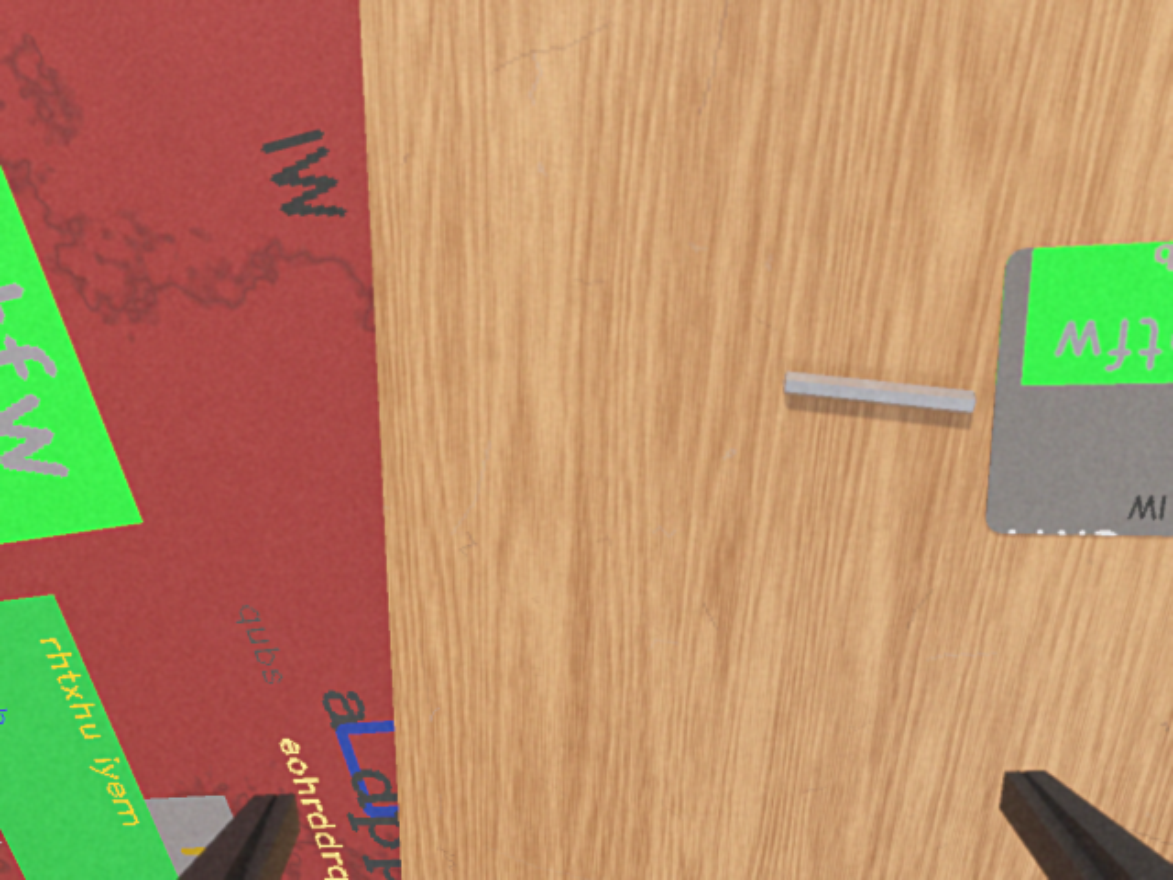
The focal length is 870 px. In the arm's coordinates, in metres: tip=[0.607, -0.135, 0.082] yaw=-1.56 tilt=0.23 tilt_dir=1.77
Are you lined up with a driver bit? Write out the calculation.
Driver bit: at (878, 393)
Where the gripper would land: (696, 551)
Error right in the picture ≈ 0.032 m
Error up in the picture ≈ 0.037 m
Picture right, in the arm's axes = (cos(yaw), sin(yaw)) = (cos(-1.56), sin(-1.56)) = (0.011, -1.000)
Picture up, in the arm's axes = (-sin(yaw), cos(yaw)) = (1.000, 0.011)
Move = error right × picture right + error up × picture up = 0.032 × (0.011, -1.000) + 0.037 × (1.000, 0.011) = (0.037, -0.032) m
Target = tip + move = (0.607, -0.135) + (0.037, -0.032) = (0.644, -0.167) m
Distance to move = √(0.037² + (-0.032)²) = 0.049 m
Lined up (within 0.02 m)? 0.049 ≥ 0.02, so no
